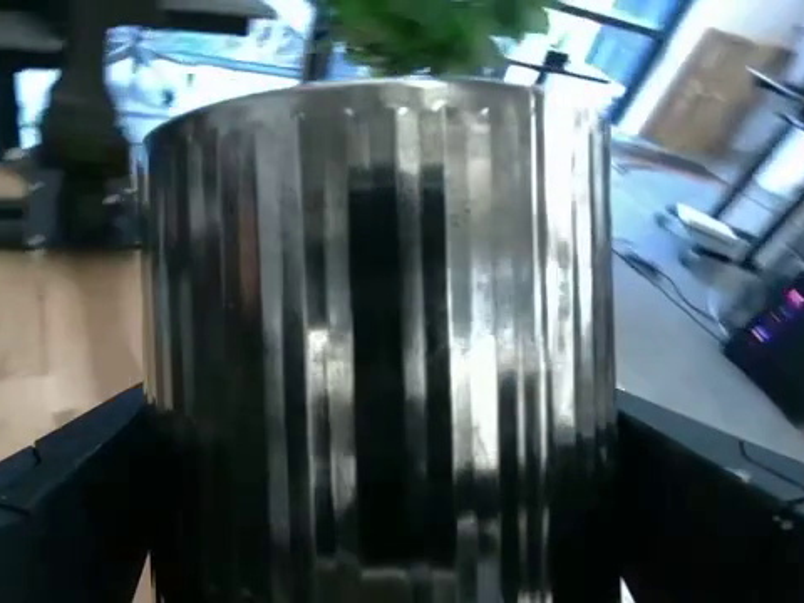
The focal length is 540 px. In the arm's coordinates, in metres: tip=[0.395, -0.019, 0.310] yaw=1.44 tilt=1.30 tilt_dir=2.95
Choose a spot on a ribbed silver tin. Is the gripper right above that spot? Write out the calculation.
Ribbed silver tin: at (376, 319)
Spot straight below the gripper: below the image
Offset right in the image ≈ -0.014 m
Offset up in the image ≈ -0.027 m (measured parallel to the ground, though from here the point appears above the landing spot)
Image right, in the arm's axes = (cos(yaw), sin(yaw)) = (cos(1.44), sin(1.44)) = (0.130, 0.991)
Image up, in the arm's axes = (-sin(yaw), cos(yaw)) = (-0.991, 0.130)
Move = offset right * image right + offset up * image up = -0.014 * (0.130, 0.991) + (-0.027) * (-0.991, 0.130) = (0.025, -0.017) m
Goal = tip + move = (0.395, -0.019) + (0.025, -0.017) = (0.420, -0.036) m
Length of the move = sqrt(0.025^2 + (-0.017)^2) = 0.030 m
Lined up (within 0.02 m)? 0.030 >= 0.02, so no
